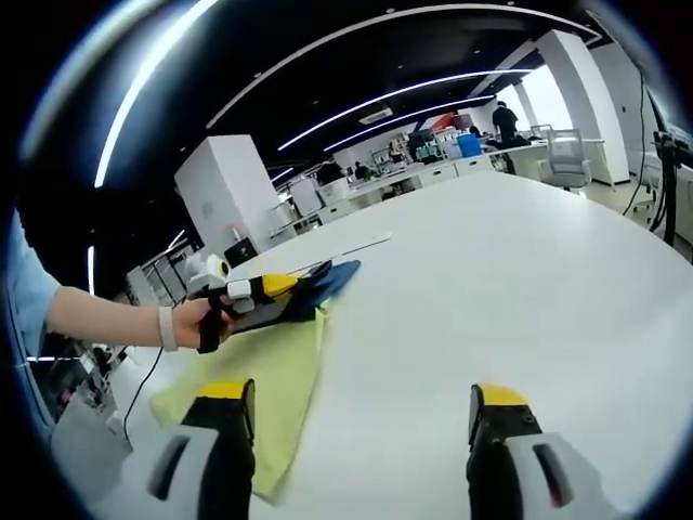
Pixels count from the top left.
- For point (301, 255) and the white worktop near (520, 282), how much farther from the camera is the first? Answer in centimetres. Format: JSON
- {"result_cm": 53.9}
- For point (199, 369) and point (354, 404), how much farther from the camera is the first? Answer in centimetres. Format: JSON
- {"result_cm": 13.6}
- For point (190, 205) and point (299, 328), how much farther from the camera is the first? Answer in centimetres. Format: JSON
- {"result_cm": 227.2}
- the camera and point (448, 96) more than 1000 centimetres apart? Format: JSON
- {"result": false}
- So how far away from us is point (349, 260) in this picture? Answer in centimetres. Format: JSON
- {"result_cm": 46.9}
